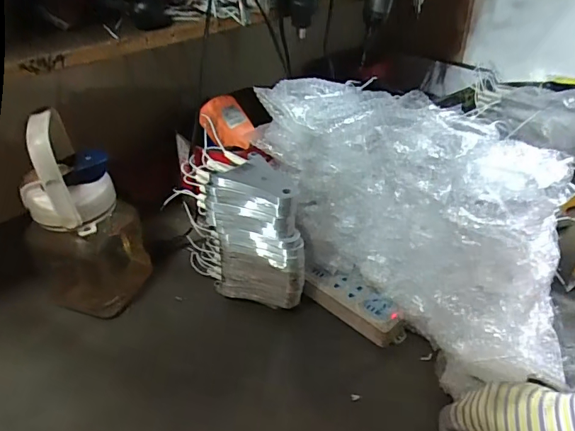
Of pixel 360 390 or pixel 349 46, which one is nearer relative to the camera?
pixel 360 390

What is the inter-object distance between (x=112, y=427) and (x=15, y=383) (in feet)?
0.44

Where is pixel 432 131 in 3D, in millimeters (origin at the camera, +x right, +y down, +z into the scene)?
(148, -85, 462)

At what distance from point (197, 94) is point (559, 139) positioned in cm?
63.0

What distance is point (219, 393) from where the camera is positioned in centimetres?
48.5

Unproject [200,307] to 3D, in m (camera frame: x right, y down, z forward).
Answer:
(-0.112, 0.119, 0.580)

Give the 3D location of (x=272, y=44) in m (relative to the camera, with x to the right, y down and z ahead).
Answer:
(-0.019, -0.218, 0.576)

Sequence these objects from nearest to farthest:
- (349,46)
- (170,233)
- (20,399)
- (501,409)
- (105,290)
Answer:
(501,409) → (20,399) → (105,290) → (170,233) → (349,46)

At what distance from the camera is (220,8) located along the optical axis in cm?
54.4

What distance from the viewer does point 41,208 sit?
19.05 inches

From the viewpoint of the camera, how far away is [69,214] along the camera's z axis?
0.48m

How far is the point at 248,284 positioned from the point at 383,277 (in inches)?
6.59

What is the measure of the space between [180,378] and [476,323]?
1.025ft

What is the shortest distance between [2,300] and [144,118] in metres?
0.41

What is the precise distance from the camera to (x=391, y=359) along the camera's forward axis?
520 millimetres

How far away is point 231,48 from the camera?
643 millimetres

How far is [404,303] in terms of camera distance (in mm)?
511

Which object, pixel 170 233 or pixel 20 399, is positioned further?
pixel 170 233

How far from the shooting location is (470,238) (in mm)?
394

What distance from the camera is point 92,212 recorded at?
1.676 ft

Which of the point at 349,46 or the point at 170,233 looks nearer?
the point at 170,233

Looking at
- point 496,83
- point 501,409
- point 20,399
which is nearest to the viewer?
point 501,409

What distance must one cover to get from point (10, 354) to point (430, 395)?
0.48 m
